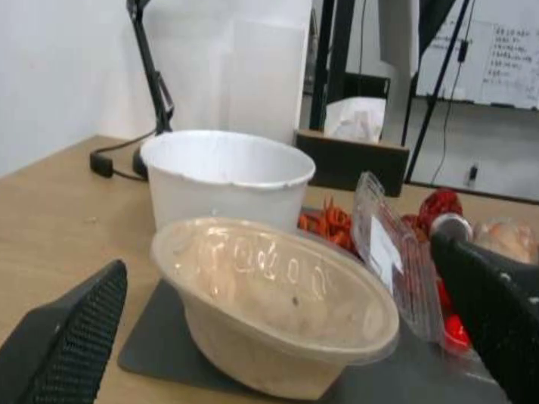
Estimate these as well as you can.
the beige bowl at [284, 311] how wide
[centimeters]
15.2 cm.
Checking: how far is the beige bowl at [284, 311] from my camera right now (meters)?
0.323 m.
